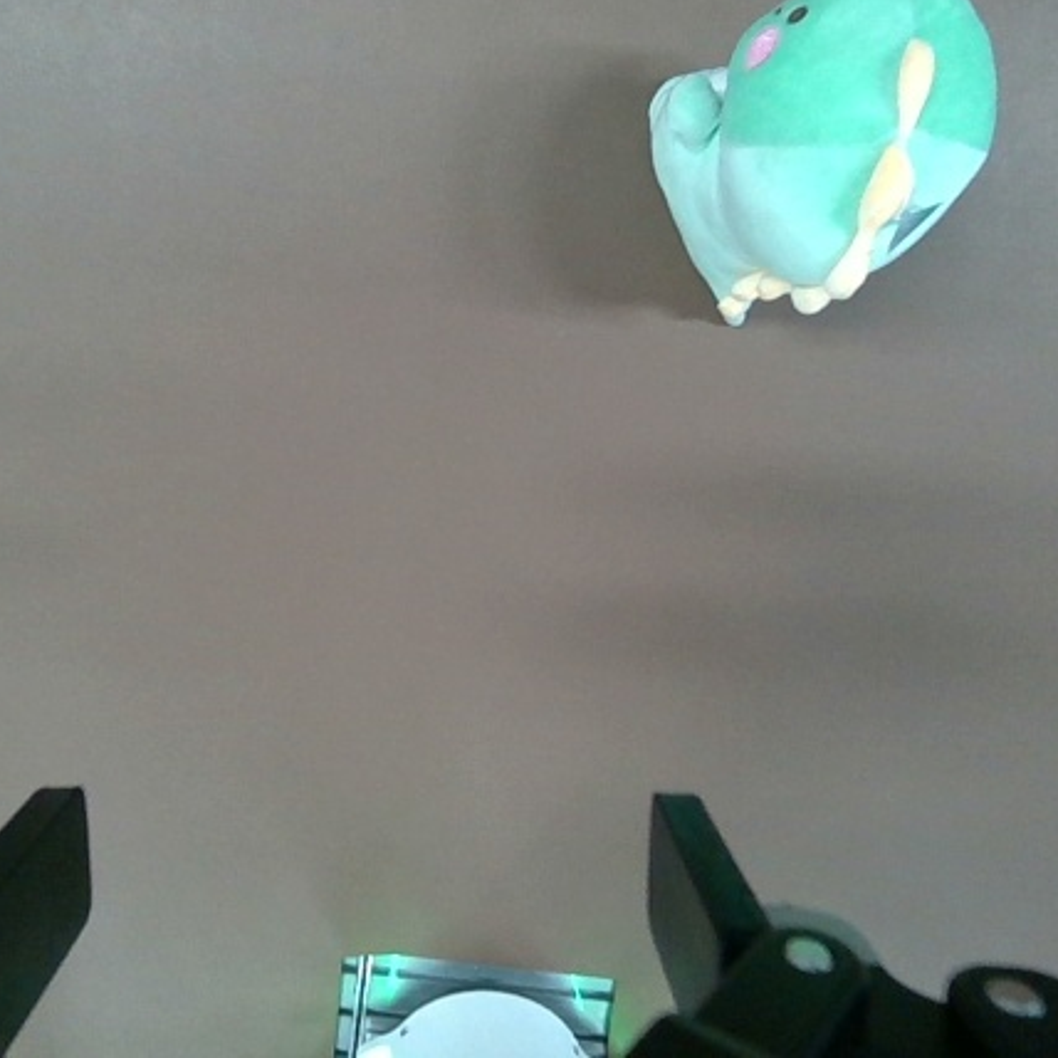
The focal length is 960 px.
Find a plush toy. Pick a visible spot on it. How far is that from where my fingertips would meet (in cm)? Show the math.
Where the fingertips would meet: at (378, 816), depth ≈ 16.4 cm
Plush toy: at (812, 156), depth ≈ 36.9 cm
Ahead = object depth - fingertip depth = 36.9 - 16.4 = 20.5 cm
Right of the fingertips ≈ 15.4 cm
Down from the fingertips ≈ -18.1 cm
Straight-line distance = sqrt(ahead^2 + right^2 + down^2) = sqrt(20.5^2 + 15.4^2 + (-18.1)^2) = 31.4 cm
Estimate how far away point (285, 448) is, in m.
0.579
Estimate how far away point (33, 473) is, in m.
0.588
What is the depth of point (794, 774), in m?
0.624
